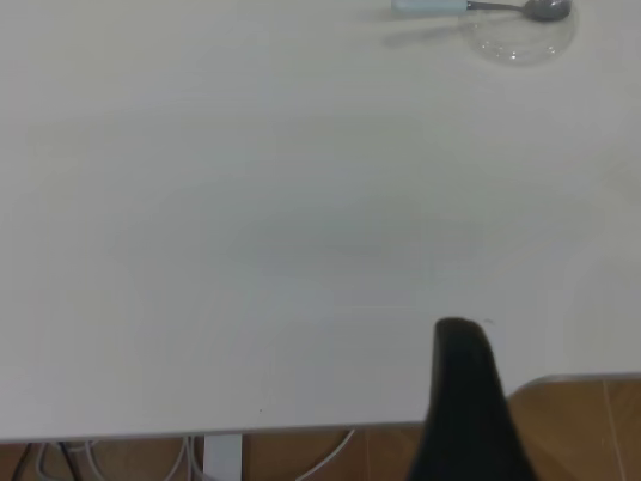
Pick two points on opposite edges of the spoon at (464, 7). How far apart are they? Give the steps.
Physical size ≈ 14.0 cm
Endpoints: (391, 7), (571, 7)
Size in the image = 571 − 391 = 180 px
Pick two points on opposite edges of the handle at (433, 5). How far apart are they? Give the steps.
Physical size ≈ 5.9 cm
Endpoints: (391, 5), (466, 5)
Size in the image = 466 − 391 = 75 px
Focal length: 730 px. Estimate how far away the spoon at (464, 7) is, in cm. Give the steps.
Distance = focal length × physical size ÷ size in the image = 730 × 14.0 ÷ 180 = 56.8 cm
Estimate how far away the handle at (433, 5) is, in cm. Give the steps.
Distance = focal length × physical size ÷ size in the image = 730 × 5.9 ÷ 75 = 57.4 cm
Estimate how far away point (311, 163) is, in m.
0.528
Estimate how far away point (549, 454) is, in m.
1.263
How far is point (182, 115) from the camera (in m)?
0.546
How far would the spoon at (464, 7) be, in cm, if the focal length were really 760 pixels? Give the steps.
Distance = focal length × physical size ÷ size in the image = 760 × 14.0 ÷ 180 = 59.1 cm
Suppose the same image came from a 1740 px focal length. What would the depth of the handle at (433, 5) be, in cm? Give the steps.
Distance = focal length × physical size ÷ size in the image = 1740 × 5.9 ÷ 75 = 136.9 cm
